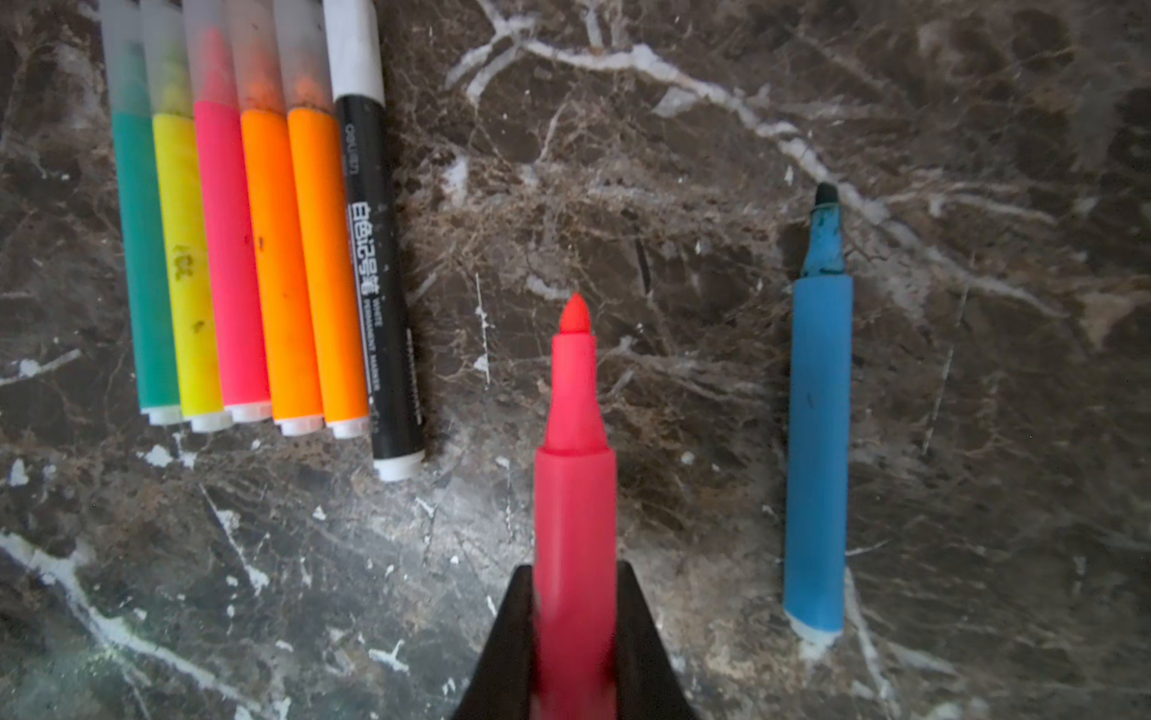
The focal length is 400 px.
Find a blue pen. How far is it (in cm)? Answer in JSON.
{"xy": [821, 318], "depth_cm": 11.3}
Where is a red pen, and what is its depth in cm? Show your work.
Position in the image: (573, 573)
Opposite edges: (535, 506), (616, 506)
Size in the image = 616 - 535 = 81 px
True size ~ 1.6 cm
Depth = focal length * true size / size in the image = 400 * 1.6 / 81 = 7.9 cm
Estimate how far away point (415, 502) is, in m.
0.141
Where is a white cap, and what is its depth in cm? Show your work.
Position in the image: (397, 468)
Opposite edges: (376, 472), (420, 463)
Size in the image = sqrt((420 - 376)**2 + (472 - 463)**2) = 45 px
True size ~ 1.3 cm
Depth = focal length * true size / size in the image = 400 * 1.3 / 45 = 11.6 cm
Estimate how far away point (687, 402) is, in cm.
12.9
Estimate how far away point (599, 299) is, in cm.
13.2
